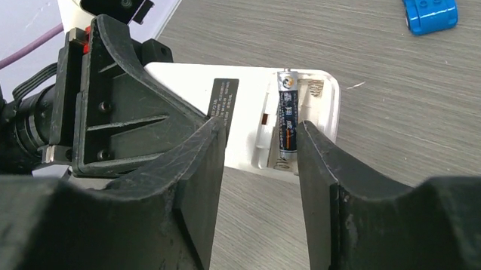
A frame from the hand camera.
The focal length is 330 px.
Relative to the jaws, the side-to-side position of the black rectangle at [226, 85] is 1.9 centimetres left.
To center on the battery at [285, 76], the arm must translate right.
Moving straight along its axis, the tool tip reaches the level of the black rectangle at [226, 85] after 3.2 centimetres.
Counting only the direction the gripper points, the battery at [285, 76] is ahead of the jaw tips by 2.3 centimetres.
